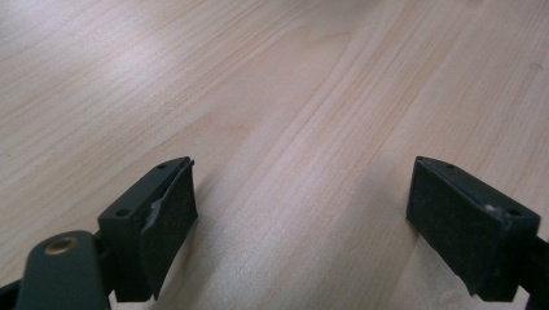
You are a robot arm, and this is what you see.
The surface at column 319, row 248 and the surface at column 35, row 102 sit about 144 millimetres from each other.
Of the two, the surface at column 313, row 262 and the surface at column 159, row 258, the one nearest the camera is the surface at column 159, row 258.
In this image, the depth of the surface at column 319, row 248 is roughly 100 millimetres.
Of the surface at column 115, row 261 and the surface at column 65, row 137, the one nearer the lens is the surface at column 115, row 261.
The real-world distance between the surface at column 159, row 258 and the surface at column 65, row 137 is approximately 89 millimetres.
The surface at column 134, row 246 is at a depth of 61 millimetres.
